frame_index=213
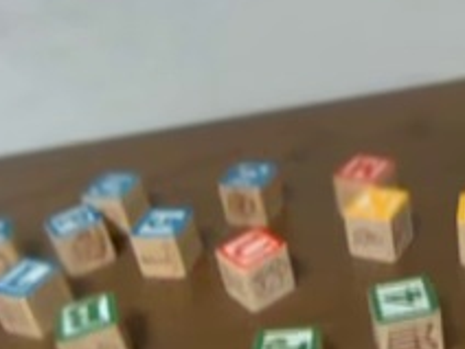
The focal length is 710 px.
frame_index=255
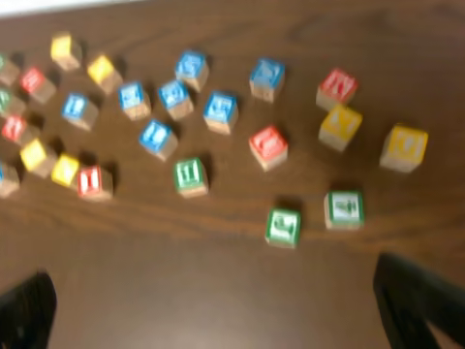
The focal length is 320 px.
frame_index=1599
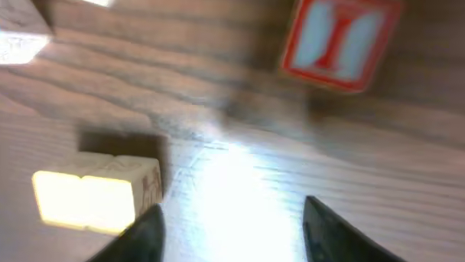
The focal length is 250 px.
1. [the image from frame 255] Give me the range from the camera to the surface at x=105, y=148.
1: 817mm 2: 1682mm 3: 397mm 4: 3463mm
3: 397mm
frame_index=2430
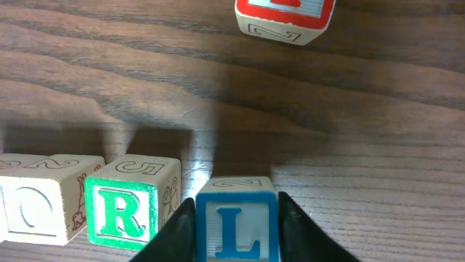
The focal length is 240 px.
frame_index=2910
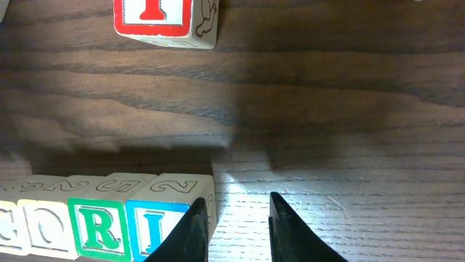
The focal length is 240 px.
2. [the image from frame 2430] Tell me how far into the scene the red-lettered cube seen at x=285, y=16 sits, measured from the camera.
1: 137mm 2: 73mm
2: 73mm
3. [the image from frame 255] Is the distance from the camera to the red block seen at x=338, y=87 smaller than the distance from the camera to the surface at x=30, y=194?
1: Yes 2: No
1: Yes
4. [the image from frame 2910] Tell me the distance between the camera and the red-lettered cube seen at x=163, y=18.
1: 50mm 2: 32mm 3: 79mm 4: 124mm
3: 79mm
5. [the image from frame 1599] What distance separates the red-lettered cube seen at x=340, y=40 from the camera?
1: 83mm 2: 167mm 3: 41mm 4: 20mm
1: 83mm
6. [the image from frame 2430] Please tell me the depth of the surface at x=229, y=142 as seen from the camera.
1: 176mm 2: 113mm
2: 113mm
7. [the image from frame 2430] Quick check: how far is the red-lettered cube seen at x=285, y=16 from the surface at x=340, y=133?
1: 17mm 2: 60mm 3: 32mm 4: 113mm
2: 60mm
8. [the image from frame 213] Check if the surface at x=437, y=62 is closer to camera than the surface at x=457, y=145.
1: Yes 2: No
2: No
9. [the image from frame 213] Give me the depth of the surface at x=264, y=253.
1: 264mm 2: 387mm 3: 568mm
2: 387mm
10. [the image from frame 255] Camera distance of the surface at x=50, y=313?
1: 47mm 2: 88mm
2: 88mm
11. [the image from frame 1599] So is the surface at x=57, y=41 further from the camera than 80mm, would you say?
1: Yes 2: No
1: Yes
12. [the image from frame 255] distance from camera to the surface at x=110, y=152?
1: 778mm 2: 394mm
2: 394mm
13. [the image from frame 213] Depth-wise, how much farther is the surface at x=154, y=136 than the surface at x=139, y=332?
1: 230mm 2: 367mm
1: 230mm
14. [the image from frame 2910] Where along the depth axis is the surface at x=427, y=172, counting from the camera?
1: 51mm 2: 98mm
2: 98mm
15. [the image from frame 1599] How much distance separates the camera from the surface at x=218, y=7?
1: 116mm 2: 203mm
1: 116mm
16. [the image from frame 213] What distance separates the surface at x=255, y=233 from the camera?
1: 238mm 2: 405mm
2: 405mm
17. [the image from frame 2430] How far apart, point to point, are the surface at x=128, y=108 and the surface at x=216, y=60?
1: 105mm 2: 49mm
2: 49mm
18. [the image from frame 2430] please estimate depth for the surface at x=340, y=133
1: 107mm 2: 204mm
1: 107mm
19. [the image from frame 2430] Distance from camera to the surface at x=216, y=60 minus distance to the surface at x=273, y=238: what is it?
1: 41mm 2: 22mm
2: 22mm
